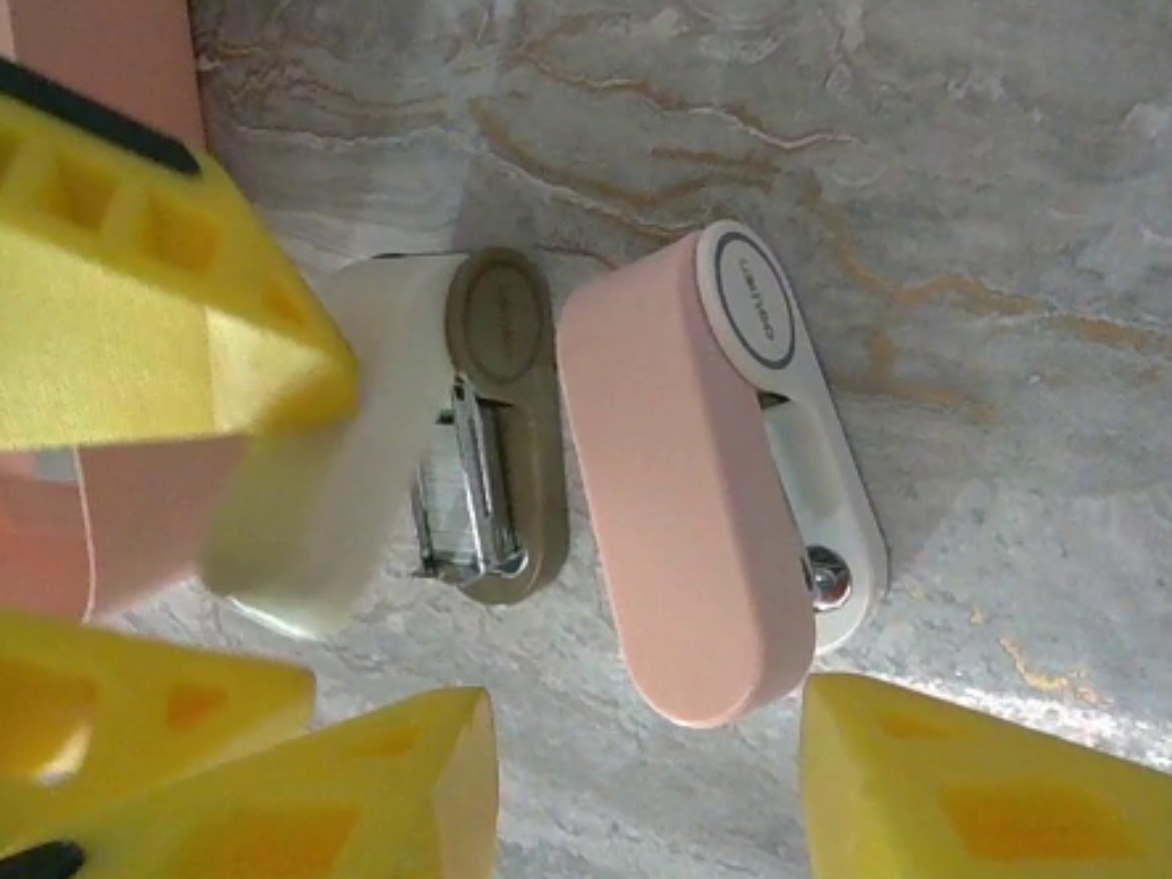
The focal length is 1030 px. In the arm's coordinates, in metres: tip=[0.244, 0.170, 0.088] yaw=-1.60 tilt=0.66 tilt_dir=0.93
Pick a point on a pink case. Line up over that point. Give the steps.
Pink case: at (700, 500)
Going straight down, the gripper lands at: (899, 541)
Gap right in the image ≈ -0.014 m
Gap up in the image ≈ 0.012 m
Image right, in the arm's axes = (cos(yaw), sin(yaw)) = (cos(-1.60), sin(-1.60)) = (-0.029, -1.000)
Image up, in the arm's axes = (-sin(yaw), cos(yaw)) = (1.000, -0.029)
Move = gap right × image right + gap up × image up = -0.014 × (-0.029, -1.000) + 0.012 × (1.000, -0.029) = (0.012, 0.014) m
Target = tip + move = (0.244, 0.170) + (0.012, 0.014) = (0.256, 0.184) m
Length of the move = √(0.012² + 0.014²) = 0.018 m
Lined up before the move (within 0.02 m)? 0.018 < 0.02, so yes
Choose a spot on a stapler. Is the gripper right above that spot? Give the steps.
Stapler: at (489, 431)
Going straight down, the gripper lands at: (899, 541)
Gap right in the image ≈ -0.068 m
Gap up in the image ≈ 0.013 m
Image right, in the arm's axes = (cos(yaw), sin(yaw)) = (cos(-1.60), sin(-1.60)) = (-0.029, -1.000)
Image up, in the arm's axes = (-sin(yaw), cos(yaw)) = (1.000, -0.029)
Move = gap right × image right + gap up × image up = -0.068 × (-0.029, -1.000) + 0.013 × (1.000, -0.029) = (0.015, 0.068) m
Target = tip + move = (0.244, 0.170) + (0.015, 0.068) = (0.259, 0.238) m
Length of the move = √(0.015² + 0.068²) = 0.070 m
Lined up (within 0.02 m)? 0.070 ≥ 0.02, so no
